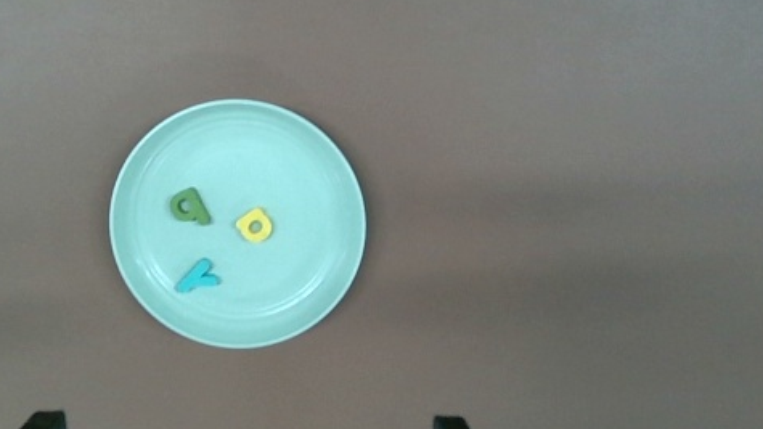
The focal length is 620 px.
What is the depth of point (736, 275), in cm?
51.9
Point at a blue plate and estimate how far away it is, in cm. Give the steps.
Location: (248, 153)
Opposite edges: (110, 224), (365, 224)
Apparent size = 365 - 110 = 255 px
Actual size ≈ 19.9 cm
Depth = focal length · actual size / apparent size = 620 · 19.9 / 255 = 48.4 cm
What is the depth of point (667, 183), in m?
0.503
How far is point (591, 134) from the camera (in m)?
0.495
